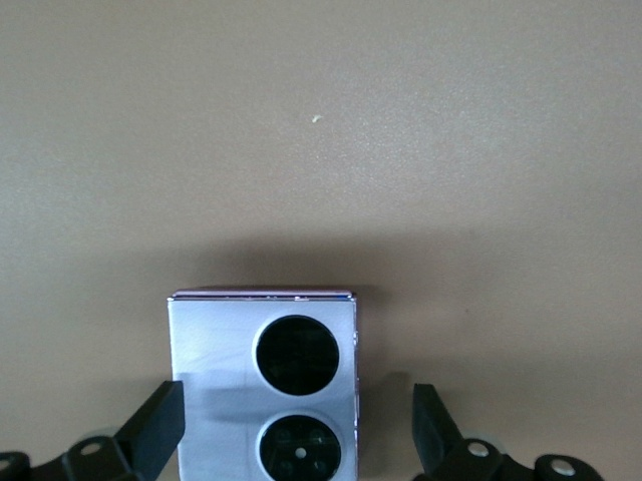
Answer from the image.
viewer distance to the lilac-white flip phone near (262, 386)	15.2 cm
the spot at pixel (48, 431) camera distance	17.8 cm
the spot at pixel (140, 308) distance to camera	16.9 cm
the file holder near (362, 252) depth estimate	not in view
